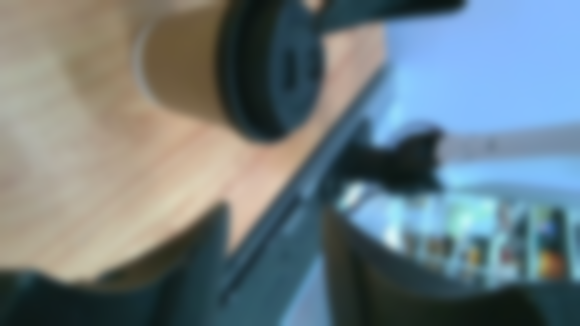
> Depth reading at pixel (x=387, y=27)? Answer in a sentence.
Pixel (x=387, y=27) has a depth from the camera of 27.8 in.
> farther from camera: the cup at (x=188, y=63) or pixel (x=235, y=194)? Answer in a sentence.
Of the cup at (x=188, y=63) and pixel (x=235, y=194), the one with the larger depth is pixel (x=235, y=194).
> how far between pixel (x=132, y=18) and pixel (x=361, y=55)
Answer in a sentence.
Pixel (x=132, y=18) and pixel (x=361, y=55) sit about 16.9 in from each other.
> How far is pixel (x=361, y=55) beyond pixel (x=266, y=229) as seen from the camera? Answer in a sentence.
Along the depth axis, pixel (x=361, y=55) lies beyond pixel (x=266, y=229) by 7.3 in.
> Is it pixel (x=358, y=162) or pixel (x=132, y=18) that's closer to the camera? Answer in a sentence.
When pixel (x=358, y=162) and pixel (x=132, y=18) are compared by distance to the camera, the closer is pixel (x=132, y=18).
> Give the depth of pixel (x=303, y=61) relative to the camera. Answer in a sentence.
Pixel (x=303, y=61) lies at roughly 7.7 in from the camera.
